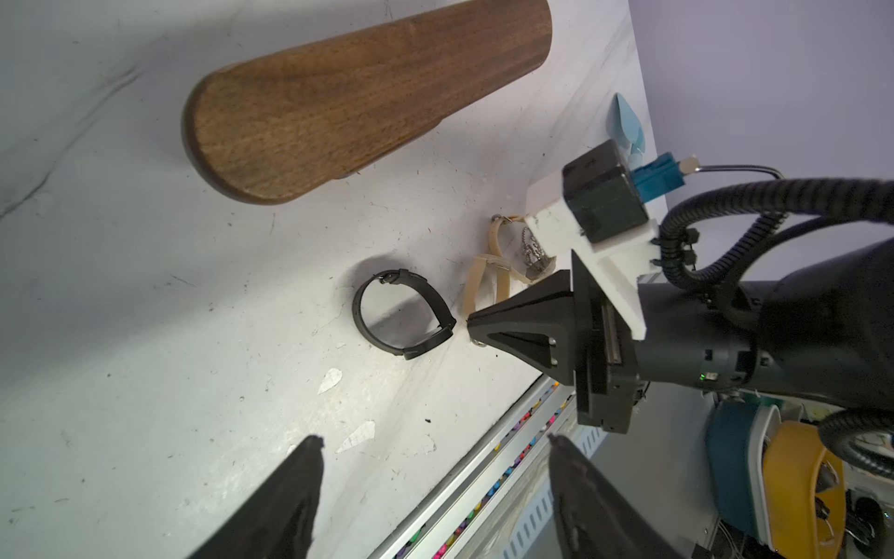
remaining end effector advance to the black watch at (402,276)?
Estimated 6.0 in.

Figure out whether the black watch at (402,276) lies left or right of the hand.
It's left for the black watch at (402,276).

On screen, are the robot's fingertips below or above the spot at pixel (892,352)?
The robot's fingertips appear below the spot at pixel (892,352) in the photo.

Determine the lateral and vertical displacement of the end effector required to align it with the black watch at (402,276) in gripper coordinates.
Go 1.1 in to the left and 0.8 in down.

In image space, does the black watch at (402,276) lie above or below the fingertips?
In the picture, the black watch at (402,276) is above the fingertips.

